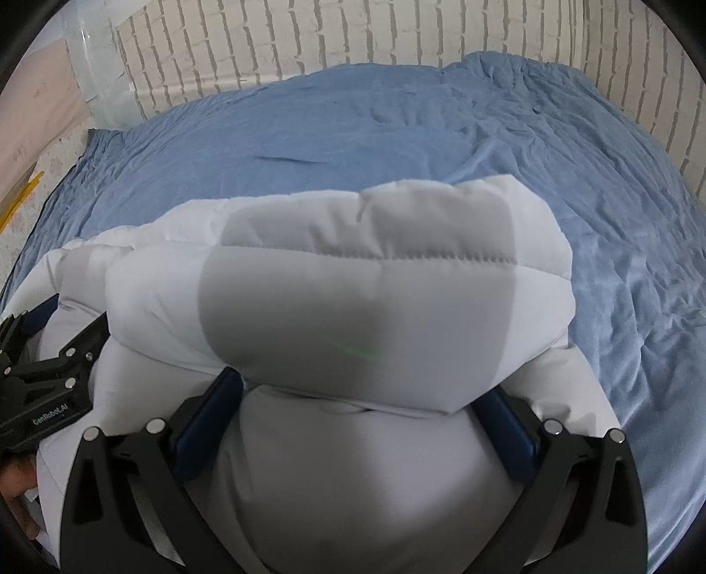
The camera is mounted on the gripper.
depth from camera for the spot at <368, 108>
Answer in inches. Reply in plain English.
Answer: From the viewpoint of this photo, the spot at <368, 108> is 16.0 inches away.
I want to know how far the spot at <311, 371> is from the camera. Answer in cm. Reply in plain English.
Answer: From the lens, the spot at <311, 371> is about 9.3 centimetres away.
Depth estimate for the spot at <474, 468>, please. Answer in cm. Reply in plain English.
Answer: The camera sees the spot at <474, 468> at a depth of 7.2 centimetres.
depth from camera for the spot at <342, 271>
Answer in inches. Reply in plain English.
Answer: The spot at <342, 271> sits 3.4 inches from the camera.
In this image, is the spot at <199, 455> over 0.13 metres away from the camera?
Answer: No.
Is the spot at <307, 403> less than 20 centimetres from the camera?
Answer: Yes.
